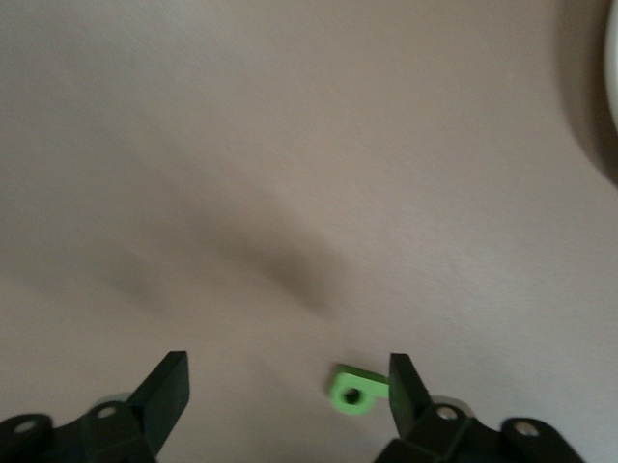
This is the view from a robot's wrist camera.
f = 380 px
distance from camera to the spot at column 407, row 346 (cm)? 21.0
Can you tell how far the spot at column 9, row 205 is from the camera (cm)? 18.3
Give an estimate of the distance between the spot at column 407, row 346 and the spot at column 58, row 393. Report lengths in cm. 19.3
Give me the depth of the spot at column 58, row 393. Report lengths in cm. 20.2
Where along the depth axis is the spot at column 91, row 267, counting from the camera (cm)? 19.1
